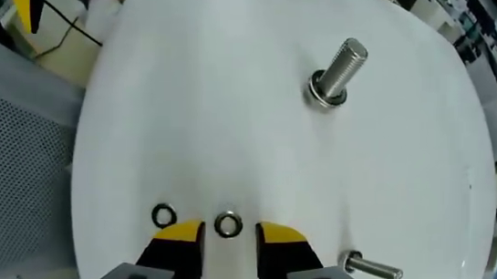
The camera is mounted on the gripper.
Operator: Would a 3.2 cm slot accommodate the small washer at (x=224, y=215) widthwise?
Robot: Yes.
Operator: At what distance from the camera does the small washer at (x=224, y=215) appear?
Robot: It's 12.6 cm away.
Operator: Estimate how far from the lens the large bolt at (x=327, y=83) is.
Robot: About 12.7 cm.
